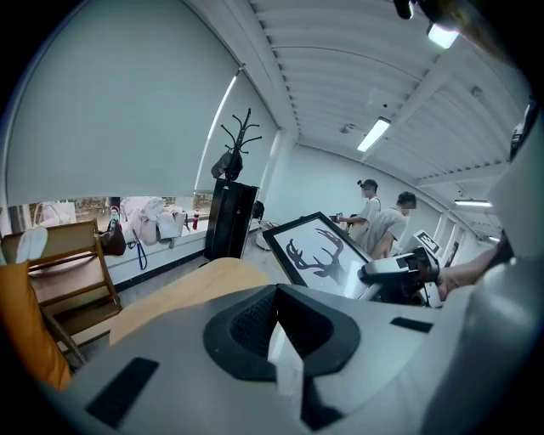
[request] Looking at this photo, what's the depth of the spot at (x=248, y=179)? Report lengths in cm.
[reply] Depth: 234.6 centimeters.
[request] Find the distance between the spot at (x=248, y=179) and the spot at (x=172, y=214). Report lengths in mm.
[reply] Somewhere around 1553 millimeters.
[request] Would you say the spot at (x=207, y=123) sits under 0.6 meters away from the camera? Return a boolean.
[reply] false
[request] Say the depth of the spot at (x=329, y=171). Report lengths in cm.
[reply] About 331.4 centimeters from the camera.
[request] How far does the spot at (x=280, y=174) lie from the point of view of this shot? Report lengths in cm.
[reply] About 321.0 centimeters.
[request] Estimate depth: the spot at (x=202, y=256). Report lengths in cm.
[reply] Estimated at 154.2 centimeters.
